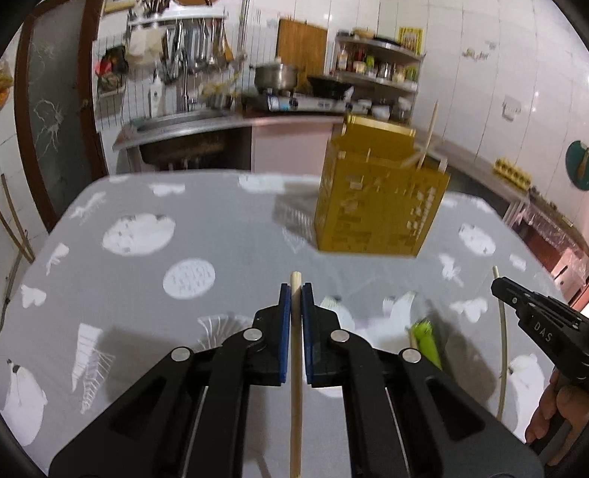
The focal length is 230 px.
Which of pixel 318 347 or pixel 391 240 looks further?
pixel 391 240

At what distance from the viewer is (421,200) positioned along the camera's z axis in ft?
0.834

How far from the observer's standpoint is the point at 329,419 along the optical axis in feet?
0.468

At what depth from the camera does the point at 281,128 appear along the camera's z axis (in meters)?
1.074

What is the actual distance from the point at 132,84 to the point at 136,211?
47.71 inches

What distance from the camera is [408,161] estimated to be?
0.225m

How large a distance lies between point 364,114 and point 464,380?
1.649m

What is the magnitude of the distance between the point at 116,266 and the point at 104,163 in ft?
4.427

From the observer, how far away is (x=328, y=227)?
27.7 cm

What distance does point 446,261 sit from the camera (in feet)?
1.000

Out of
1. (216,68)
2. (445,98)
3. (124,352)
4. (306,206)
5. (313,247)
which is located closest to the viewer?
(124,352)

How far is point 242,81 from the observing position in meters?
1.235

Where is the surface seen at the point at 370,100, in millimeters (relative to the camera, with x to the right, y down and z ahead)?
(696, -1259, 1753)

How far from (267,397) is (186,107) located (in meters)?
1.442

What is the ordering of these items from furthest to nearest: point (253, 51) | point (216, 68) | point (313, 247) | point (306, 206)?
point (253, 51), point (216, 68), point (306, 206), point (313, 247)

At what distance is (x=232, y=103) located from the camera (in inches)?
47.87

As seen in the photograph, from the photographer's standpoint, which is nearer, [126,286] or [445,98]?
[126,286]

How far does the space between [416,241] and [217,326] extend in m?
0.275

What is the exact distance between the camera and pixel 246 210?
35.0cm

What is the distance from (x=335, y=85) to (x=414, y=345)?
1.487 metres

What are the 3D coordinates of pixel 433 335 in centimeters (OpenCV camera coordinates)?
(15.5, 10.8, 20.8)

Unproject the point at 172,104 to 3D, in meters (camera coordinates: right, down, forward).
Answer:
(-0.742, -0.808, 1.081)

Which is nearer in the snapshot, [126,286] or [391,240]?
[126,286]
